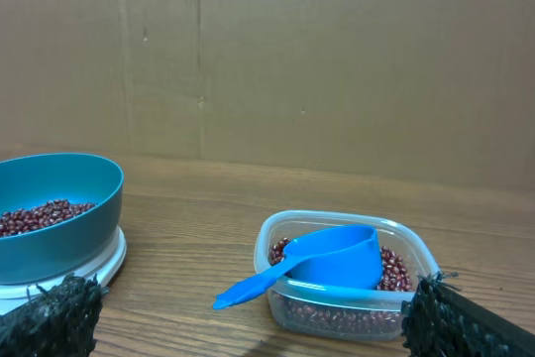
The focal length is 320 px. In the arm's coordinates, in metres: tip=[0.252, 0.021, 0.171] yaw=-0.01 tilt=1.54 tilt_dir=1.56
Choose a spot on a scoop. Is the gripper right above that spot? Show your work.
Scoop: pixel (312, 260)
Spot straight below the gripper: below the picture
Gap right in the picture ≈ 0.049 m
Gap up in the picture ≈ 0.131 m
Picture right, in the arm's axes = (cos(yaw), sin(yaw)) = (cos(-0.01), sin(-0.01)) = (1.000, -0.010)
Picture up, in the arm's axes = (-sin(yaw), cos(yaw)) = (0.010, 1.000)
Move = gap right · picture right + gap up · picture up = 0.049 · (1.000, -0.010) + 0.131 · (0.010, 1.000) = (0.050, 0.131) m
Target = tip + move = (0.252, 0.021) + (0.050, 0.131) = (0.302, 0.152) m
Distance to move = √(0.050² + 0.131²) = 0.140 m
Lined up (within 0.02 m)? 0.140 ≥ 0.02, so no
